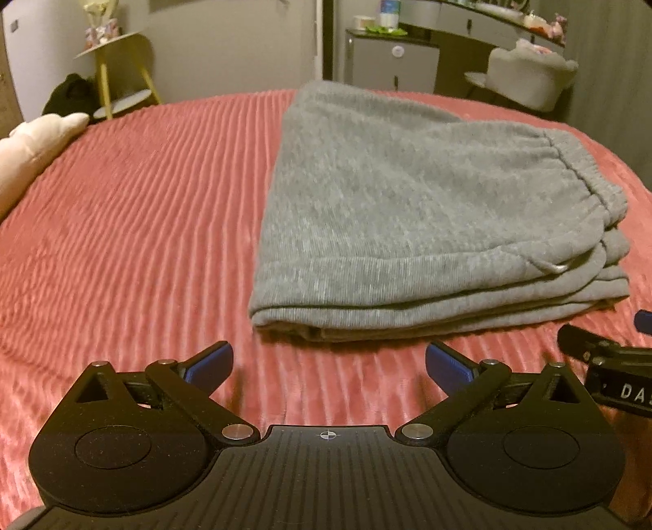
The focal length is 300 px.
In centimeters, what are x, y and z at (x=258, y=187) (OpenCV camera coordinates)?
(-6.6, -8.1, 28.8)

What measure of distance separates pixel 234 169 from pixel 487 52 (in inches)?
61.16

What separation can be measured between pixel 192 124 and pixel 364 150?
0.347 m

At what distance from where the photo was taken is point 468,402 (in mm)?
70

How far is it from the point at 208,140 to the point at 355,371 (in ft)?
1.158

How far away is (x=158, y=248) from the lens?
239 mm

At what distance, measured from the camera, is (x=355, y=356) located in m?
0.181

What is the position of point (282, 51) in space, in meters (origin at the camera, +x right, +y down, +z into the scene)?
(-0.250, -1.272, 1.437)

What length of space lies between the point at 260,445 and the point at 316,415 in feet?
0.359

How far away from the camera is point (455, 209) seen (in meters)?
0.170

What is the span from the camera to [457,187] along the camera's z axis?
185 millimetres

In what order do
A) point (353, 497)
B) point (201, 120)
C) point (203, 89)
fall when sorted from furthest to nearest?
point (203, 89) > point (201, 120) > point (353, 497)

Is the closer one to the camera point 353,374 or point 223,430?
point 223,430

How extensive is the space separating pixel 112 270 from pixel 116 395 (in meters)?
0.208

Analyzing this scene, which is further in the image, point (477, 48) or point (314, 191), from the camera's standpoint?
point (477, 48)

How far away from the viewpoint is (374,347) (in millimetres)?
184

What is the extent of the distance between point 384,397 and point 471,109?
53.1 cm

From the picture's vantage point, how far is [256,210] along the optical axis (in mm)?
265

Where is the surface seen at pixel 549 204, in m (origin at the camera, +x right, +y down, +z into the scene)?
(0.154, -0.046, 0.167)

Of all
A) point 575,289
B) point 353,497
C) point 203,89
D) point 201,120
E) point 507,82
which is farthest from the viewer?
point 203,89

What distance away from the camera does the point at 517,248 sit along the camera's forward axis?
0.456 ft

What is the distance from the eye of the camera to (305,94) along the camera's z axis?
24.3 centimetres

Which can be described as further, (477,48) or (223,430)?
(477,48)
